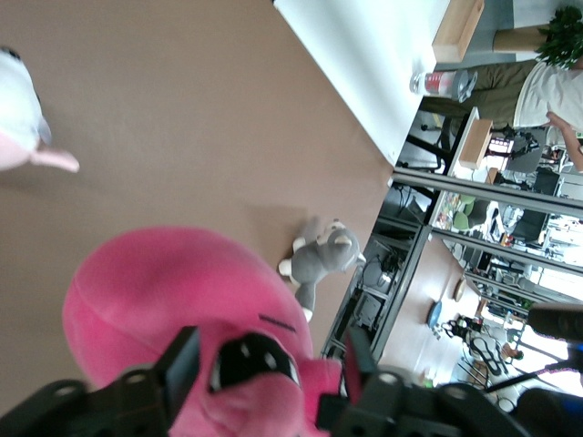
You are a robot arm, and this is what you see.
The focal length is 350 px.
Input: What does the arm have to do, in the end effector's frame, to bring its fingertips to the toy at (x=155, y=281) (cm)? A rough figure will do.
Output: 6 left, 3 up and 2 forward
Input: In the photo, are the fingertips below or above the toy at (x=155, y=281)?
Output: below
